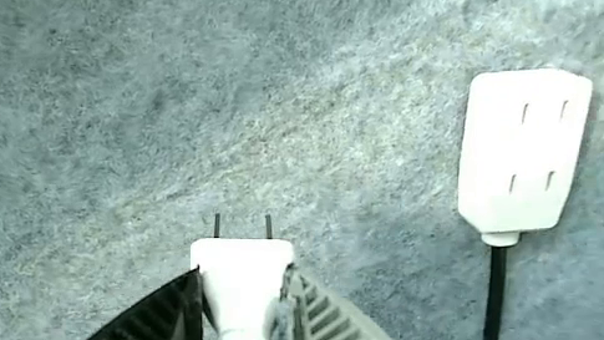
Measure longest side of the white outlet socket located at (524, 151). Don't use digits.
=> five centimetres
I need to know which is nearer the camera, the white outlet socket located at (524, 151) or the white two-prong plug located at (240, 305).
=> the white two-prong plug
